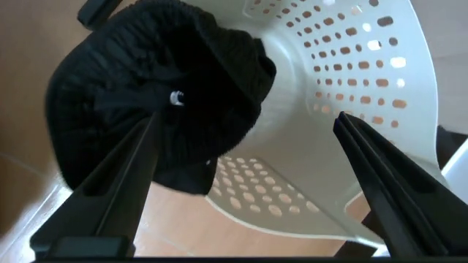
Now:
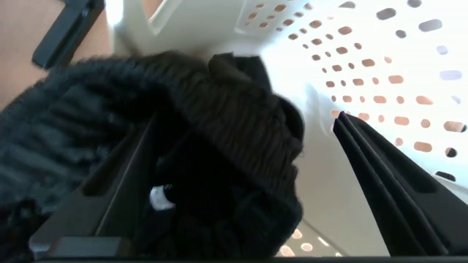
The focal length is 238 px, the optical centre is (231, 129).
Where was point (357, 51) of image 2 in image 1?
[338, 40]
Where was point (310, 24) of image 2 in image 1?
[303, 14]
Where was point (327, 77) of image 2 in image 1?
[315, 63]
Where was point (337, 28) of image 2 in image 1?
[322, 18]
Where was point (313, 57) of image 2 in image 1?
[305, 44]
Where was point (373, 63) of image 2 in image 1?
[348, 51]
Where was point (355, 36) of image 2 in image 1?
[336, 26]
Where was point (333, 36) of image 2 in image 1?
[319, 25]
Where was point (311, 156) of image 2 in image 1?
[294, 127]
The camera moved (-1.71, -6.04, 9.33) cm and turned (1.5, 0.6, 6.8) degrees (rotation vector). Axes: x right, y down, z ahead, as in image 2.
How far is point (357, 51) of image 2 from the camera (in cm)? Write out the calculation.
Same point in image 1: (338, 40)
Lens distortion: small
Without the rotation = (338, 40) rotated by (-1.5, -0.6, -6.8) degrees = (323, 36)
Disparity in x = 323 - 357 = -34 px
Pixels from centre = 323 - 231 = 92 px
Depth = (focal length * move right - pixels from centre * move ahead) / disparity = (238 * (-1.71) - 92 * 9.33) / (-34) = (-406.98 - 858.36) / (-34) = -1265.34 / (-34) = 37.2 cm
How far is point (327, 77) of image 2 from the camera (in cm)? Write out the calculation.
Same point in image 1: (315, 63)
Lens distortion: small
Without the rotation = (315, 63) rotated by (-1.5, -0.6, -6.8) degrees = (304, 61)
Disparity in x = 304 - 327 = -23 px
Pixels from centre = 304 - 231 = 73 px
Depth = (focal length * move right - pixels from centre * move ahead) / disparity = (238 * (-1.71) - 73 * 9.33) / (-23) = (-406.98 - 681.09) / (-23) = -1088.07 / (-23) = 47.3 cm
